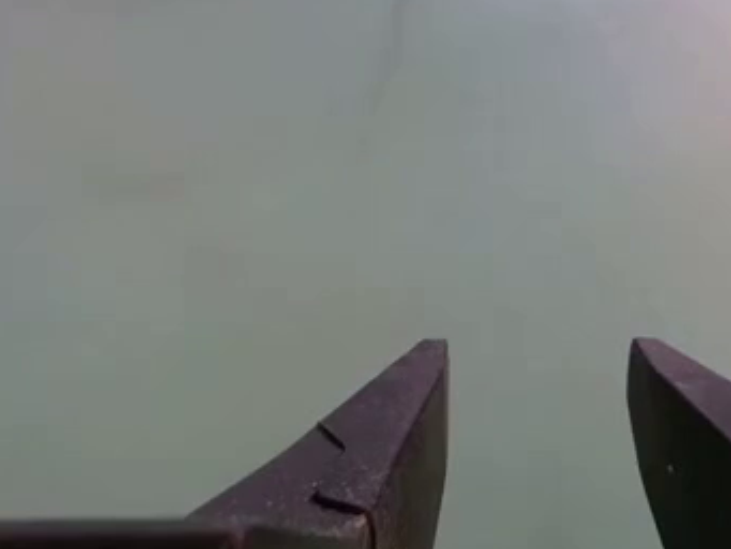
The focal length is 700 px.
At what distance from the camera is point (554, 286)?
22.8cm

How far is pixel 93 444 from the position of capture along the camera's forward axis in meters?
0.23

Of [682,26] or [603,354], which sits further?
[682,26]

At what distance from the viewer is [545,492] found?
0.20 meters

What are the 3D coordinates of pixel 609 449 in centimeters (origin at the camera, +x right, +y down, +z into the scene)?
(7.3, 5.3, 20.0)

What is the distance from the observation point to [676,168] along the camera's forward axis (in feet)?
0.79

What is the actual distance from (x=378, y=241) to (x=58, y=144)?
13.4 cm

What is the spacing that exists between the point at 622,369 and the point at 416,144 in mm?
114

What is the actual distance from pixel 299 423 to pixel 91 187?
12.5 cm

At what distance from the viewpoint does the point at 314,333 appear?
0.769 feet

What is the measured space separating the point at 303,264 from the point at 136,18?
5.96 inches

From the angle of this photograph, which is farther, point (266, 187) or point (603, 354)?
point (266, 187)

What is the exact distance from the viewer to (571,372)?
21.3 cm

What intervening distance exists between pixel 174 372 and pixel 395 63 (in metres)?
0.15

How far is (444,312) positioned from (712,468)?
0.519 feet

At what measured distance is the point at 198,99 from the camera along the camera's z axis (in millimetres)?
292

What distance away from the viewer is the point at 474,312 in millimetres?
228

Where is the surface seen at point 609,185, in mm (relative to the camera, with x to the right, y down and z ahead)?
(89, -33, 243)

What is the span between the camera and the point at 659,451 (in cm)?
8.8

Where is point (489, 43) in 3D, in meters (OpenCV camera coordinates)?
(0.052, -0.096, 0.285)
